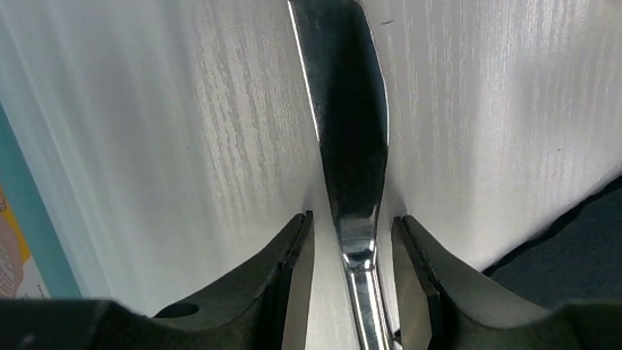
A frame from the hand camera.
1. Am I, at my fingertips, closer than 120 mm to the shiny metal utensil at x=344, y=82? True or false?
True.
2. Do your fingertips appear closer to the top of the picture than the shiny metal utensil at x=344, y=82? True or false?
False.
